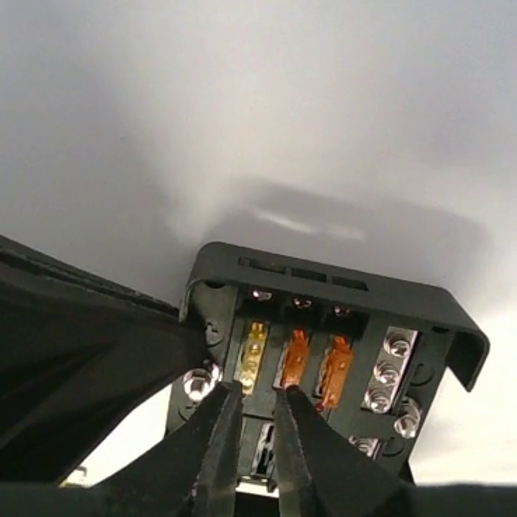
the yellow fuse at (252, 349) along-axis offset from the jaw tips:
1.7 cm
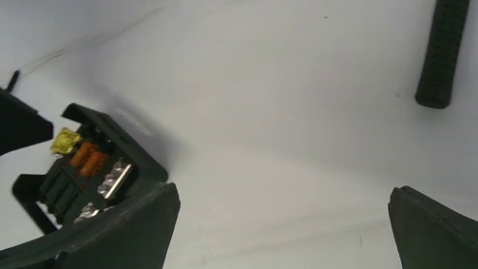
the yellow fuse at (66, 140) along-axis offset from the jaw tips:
10.0 cm
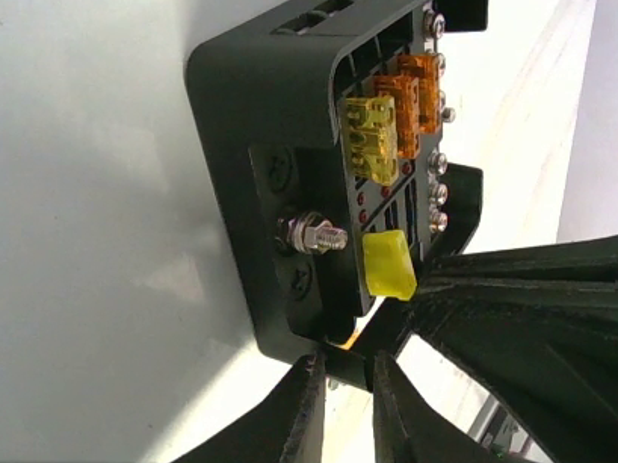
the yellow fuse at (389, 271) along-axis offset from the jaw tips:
1.5 cm
